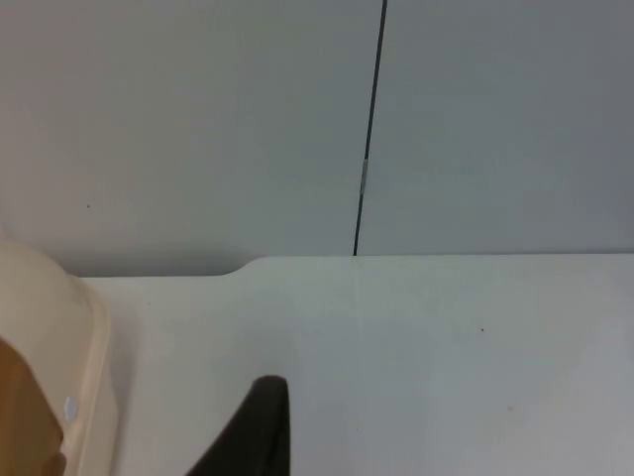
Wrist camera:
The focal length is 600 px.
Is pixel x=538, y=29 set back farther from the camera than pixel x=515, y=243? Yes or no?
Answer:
no
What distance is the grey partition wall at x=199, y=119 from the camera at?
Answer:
57.8 centimetres
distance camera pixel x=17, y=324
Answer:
38.5 centimetres
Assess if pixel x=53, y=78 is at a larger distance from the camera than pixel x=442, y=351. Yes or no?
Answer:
no
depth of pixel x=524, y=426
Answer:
57.1 centimetres
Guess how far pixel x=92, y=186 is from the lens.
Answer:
63.3 centimetres
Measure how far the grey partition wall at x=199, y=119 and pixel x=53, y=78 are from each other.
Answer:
13.0 centimetres
